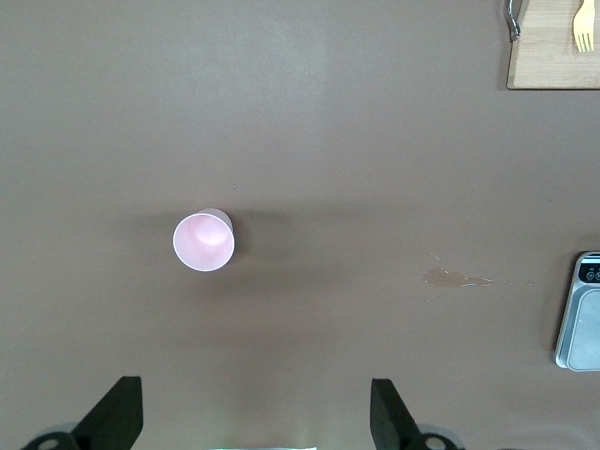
The pink cup located at [203, 236] — left of the gripper or not?
Yes
In the gripper frame, how far must I translate up or down so I'm aligned with the pink cup located at [203, 236]?
Up: 0.033 m
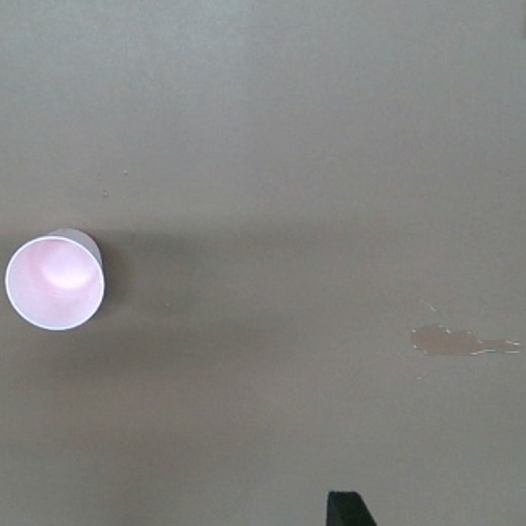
The pink cup located at [55, 272] — left of the gripper or not?
Yes
In the gripper frame, how far must I translate up or down so I'm aligned with the pink cup located at [55, 272]?
Up: 0.022 m
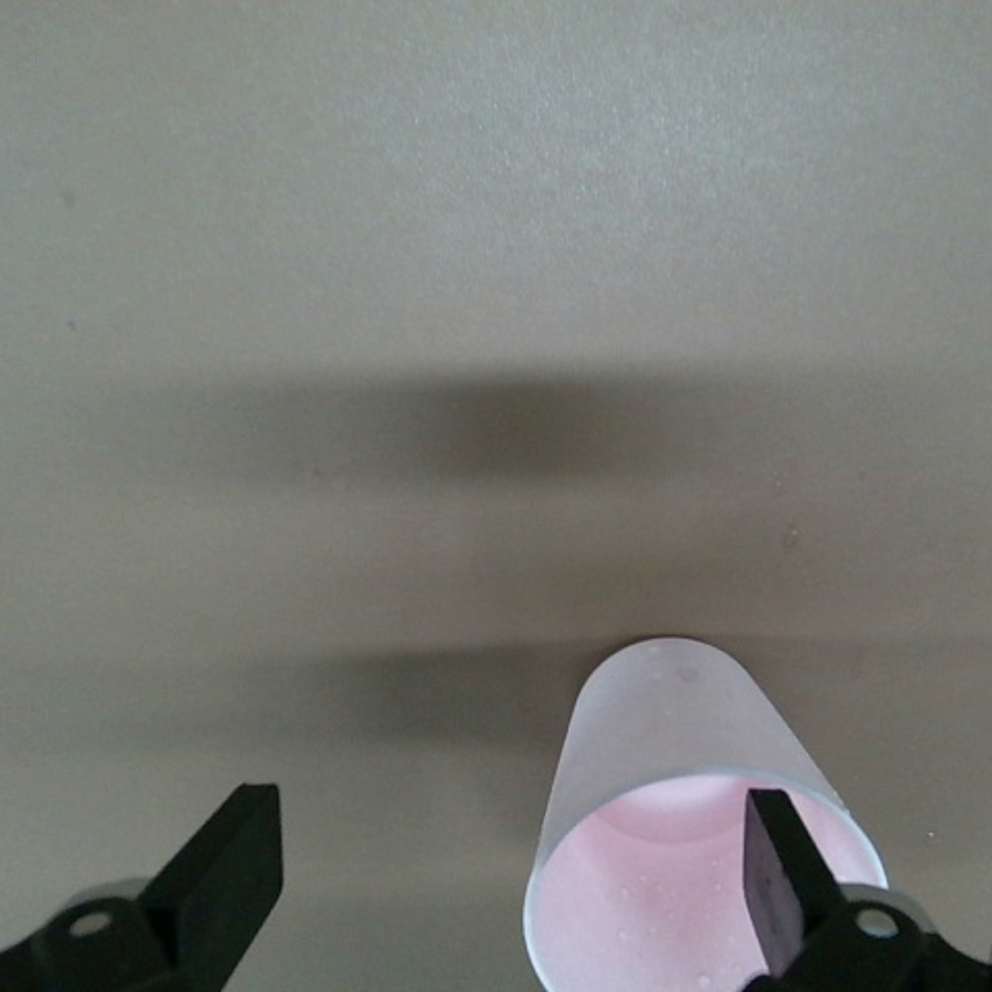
The cup located at [635, 908] — left of the gripper or not?
No
In the gripper frame, how far must I translate up or down so I'm aligned with the cup located at [635, 908]?
Down: 0.051 m
